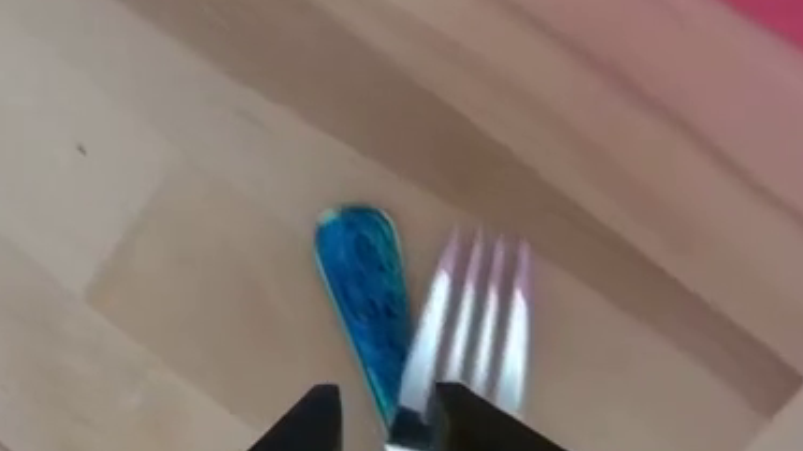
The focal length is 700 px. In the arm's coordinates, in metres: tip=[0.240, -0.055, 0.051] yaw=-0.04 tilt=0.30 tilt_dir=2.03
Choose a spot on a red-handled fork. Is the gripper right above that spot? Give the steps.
Red-handled fork: pixel (473, 331)
Going straight down, the gripper lands at: (407, 349)
Error right in the image ~ 0.015 m
Error up in the image ~ 0.004 m
Image right, in the arm's axes = (cos(yaw), sin(yaw)) = (cos(-0.04), sin(-0.04)) = (0.999, -0.040)
Image up, in the arm's axes = (-sin(yaw), cos(yaw)) = (0.040, 0.999)
Move = error right * image right + error up * image up = 0.015 * (0.999, -0.040) + 0.004 * (0.040, 0.999) = (0.015, 0.003) m
Goal = tip + move = (0.240, -0.055) + (0.015, 0.003) = (0.255, -0.052) m
Length of the move = sqrt(0.015**2 + 0.003**2) = 0.015 m
Lined up (within 0.02 m)? 0.015 < 0.02, so yes
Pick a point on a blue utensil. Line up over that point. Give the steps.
Blue utensil: pixel (366, 282)
Going straight down, the gripper lands at: (407, 349)
Error right in the image ~ -0.010 m
Error up in the image ~ 0.015 m
Image right, in the arm's axes = (cos(yaw), sin(yaw)) = (cos(-0.04), sin(-0.04)) = (0.999, -0.040)
Image up, in the arm's axes = (-sin(yaw), cos(yaw)) = (0.040, 0.999)
Move = error right * image right + error up * image up = -0.010 * (0.999, -0.040) + 0.015 * (0.040, 0.999) = (-0.009, 0.015) m
Goal = tip + move = (0.240, -0.055) + (-0.009, 0.015) = (0.231, -0.040) m
Length of the move = sqrt((-0.009)**2 + 0.015**2) = 0.017 m
Already lined up (within 0.02 m)? 0.017 < 0.02, so yes
